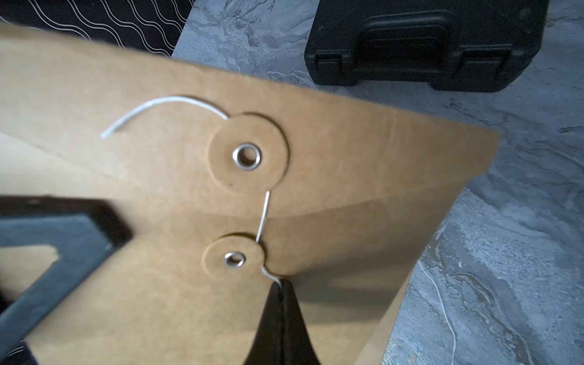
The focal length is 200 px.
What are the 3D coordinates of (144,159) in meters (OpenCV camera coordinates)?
(-0.041, -0.005, 0.061)

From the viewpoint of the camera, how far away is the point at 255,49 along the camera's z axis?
0.412 metres

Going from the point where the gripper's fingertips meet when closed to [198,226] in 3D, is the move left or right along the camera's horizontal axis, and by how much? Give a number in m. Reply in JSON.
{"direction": "left", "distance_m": 0.034}

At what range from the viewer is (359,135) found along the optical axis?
67 millimetres

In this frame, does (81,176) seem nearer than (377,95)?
Yes

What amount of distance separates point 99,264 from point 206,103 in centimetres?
6.7

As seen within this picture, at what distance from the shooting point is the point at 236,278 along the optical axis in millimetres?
93

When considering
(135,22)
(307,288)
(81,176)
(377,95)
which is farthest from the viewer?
(135,22)

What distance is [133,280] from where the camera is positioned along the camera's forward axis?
0.084 meters

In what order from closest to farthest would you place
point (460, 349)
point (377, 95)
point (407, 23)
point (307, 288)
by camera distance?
point (307, 288) → point (460, 349) → point (407, 23) → point (377, 95)

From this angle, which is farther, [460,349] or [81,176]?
[460,349]

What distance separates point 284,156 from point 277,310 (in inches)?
2.05

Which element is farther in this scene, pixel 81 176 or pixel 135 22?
pixel 135 22

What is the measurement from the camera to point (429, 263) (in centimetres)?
23.2

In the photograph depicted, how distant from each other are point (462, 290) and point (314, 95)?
27.2 cm

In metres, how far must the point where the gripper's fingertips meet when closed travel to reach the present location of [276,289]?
0.012

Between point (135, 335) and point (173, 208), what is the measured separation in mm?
72

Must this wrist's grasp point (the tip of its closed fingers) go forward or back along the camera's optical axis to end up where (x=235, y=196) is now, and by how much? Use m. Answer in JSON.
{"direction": "back", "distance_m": 0.023}

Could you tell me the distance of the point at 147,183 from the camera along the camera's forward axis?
0.212 ft

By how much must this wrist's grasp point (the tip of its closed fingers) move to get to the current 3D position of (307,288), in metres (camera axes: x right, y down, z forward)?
(0.011, -0.001, 0.003)

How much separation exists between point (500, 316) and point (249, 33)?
1.800ft

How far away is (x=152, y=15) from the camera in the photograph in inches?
20.88

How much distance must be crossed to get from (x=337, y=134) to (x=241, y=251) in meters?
0.058

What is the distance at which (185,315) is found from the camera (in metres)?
0.100

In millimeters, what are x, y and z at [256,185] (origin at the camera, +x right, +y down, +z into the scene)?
(-9, 2, 70)

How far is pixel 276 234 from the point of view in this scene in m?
0.084

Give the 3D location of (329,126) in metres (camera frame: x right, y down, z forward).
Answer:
(0.015, -0.016, 0.067)
